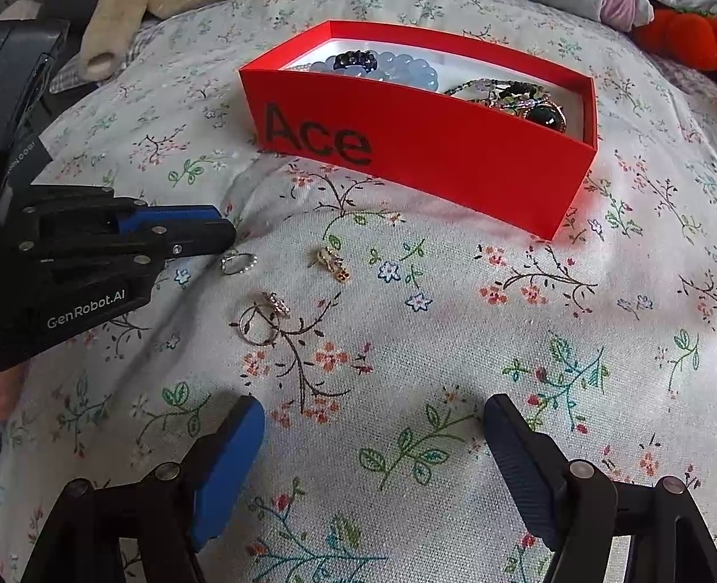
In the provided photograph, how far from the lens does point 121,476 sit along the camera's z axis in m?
0.10

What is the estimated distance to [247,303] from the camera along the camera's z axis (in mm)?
139

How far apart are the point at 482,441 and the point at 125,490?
0.359ft

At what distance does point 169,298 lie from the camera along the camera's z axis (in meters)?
0.15

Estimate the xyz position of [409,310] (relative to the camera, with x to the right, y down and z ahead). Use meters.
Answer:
(0.020, 0.007, 0.134)

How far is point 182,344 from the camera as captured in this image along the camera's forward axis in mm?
130

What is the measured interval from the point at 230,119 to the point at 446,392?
0.24m

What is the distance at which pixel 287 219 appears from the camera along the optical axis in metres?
0.16

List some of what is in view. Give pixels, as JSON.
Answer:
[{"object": "orange plush toy", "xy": [714, 44]}]

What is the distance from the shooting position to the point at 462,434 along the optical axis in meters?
0.11

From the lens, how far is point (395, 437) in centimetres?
10.6

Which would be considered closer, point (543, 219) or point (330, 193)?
point (543, 219)

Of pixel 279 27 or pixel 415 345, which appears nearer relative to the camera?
pixel 415 345

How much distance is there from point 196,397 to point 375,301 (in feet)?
0.26

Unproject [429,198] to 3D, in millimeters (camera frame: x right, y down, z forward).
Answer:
(35, -46, 167)

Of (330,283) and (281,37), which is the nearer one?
(330,283)

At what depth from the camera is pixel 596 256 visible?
14.0 centimetres

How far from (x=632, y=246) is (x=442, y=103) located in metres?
0.12
